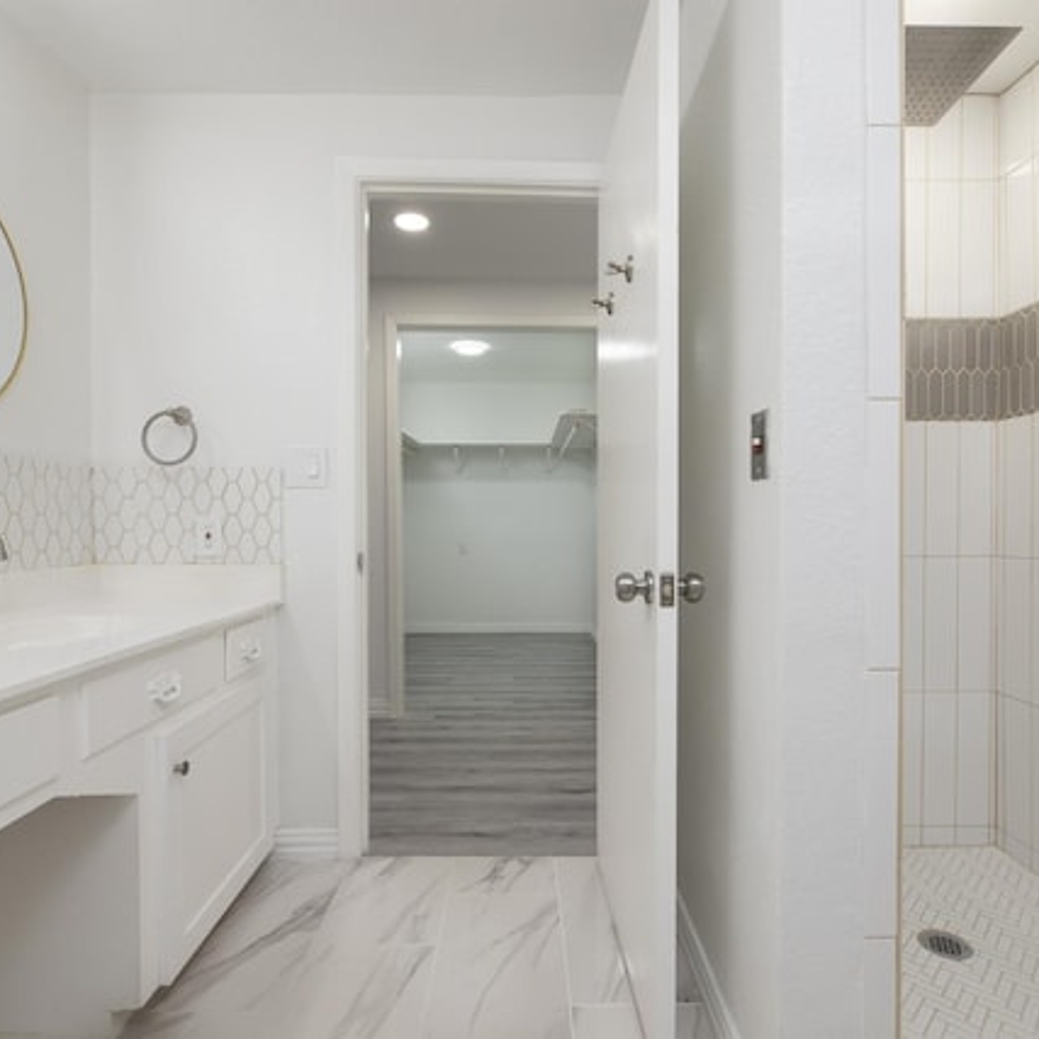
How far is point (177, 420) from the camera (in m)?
1.96
